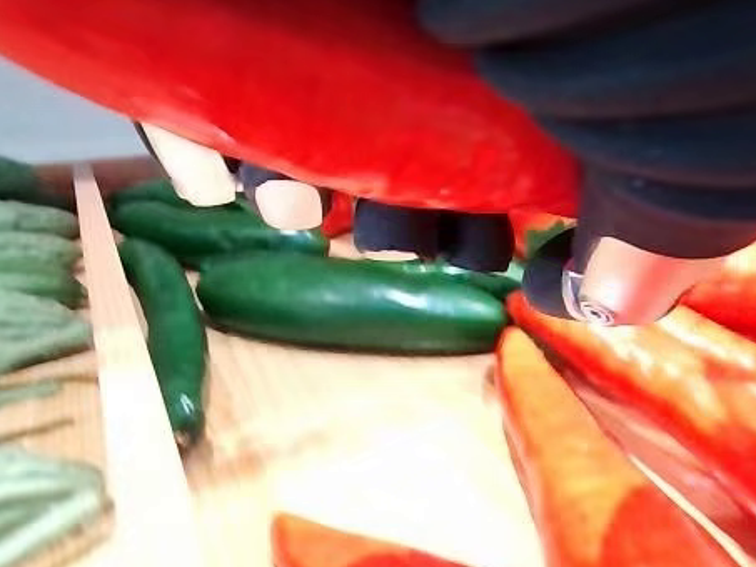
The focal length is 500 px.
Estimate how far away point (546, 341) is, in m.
0.234
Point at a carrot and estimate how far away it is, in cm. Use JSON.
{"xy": [616, 537], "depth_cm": 12.7}
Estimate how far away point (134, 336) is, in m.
0.189
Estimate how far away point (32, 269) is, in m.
0.284
